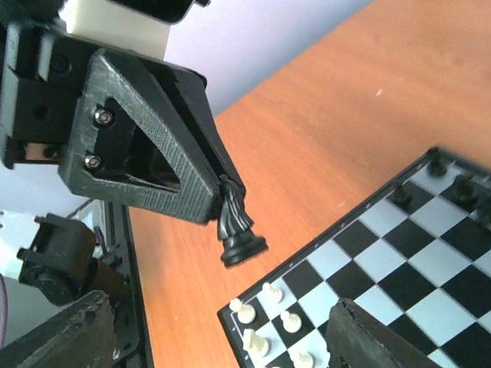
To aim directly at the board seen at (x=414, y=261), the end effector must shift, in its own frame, down.
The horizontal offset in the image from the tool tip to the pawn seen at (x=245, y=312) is 2.2 cm right.
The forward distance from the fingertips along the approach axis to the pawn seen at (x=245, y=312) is 17.0 cm.
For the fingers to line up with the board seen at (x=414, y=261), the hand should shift 16.0 cm right.
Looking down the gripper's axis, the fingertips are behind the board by 15.5 cm.
